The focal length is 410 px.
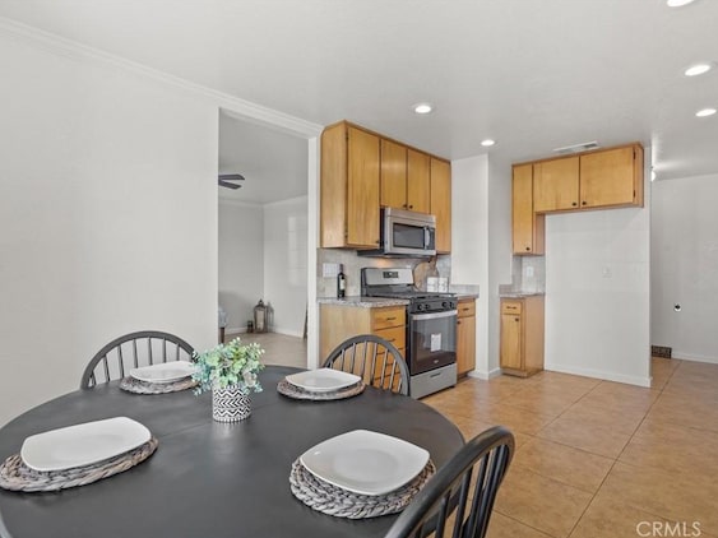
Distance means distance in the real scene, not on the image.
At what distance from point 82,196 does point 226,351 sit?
1.65 m

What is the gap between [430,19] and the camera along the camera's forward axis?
199 cm

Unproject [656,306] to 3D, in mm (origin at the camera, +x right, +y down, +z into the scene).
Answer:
(3949, 500, 5474)

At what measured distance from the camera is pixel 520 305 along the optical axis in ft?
14.5

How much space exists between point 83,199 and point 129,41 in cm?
89

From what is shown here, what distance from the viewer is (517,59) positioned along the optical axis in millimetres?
2362

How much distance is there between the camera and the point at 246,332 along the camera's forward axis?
7616 mm

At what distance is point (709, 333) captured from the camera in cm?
507

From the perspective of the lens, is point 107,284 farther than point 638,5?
Yes

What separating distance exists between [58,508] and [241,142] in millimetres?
3816

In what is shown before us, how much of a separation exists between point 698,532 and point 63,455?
2.50 m

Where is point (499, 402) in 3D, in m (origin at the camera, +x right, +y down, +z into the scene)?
(1.23, 1.17, 3.61)

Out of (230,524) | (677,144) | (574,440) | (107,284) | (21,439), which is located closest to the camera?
(230,524)

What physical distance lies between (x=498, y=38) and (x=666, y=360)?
500 centimetres

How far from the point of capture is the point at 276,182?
19.9 feet

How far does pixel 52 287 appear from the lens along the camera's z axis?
216 cm

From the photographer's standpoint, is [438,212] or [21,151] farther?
[438,212]

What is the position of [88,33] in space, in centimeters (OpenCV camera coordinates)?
(-140, -122, 212)

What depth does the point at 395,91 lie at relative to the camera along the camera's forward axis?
2.78 metres

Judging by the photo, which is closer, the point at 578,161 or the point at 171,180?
the point at 171,180

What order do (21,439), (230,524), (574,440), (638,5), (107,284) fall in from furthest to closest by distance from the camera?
(574,440), (107,284), (638,5), (21,439), (230,524)

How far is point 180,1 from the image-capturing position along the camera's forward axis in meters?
1.87

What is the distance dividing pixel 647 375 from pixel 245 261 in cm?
628
